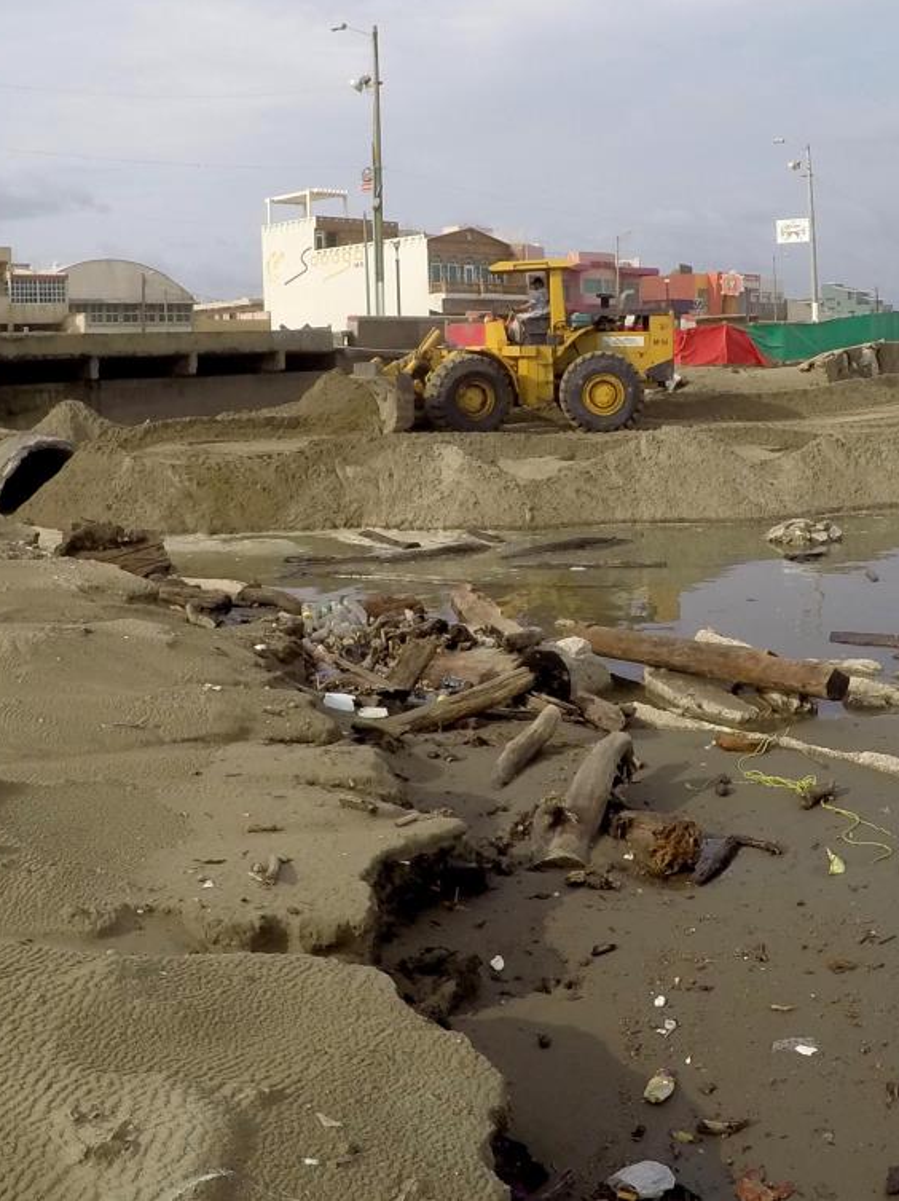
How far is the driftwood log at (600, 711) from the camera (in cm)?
680.5
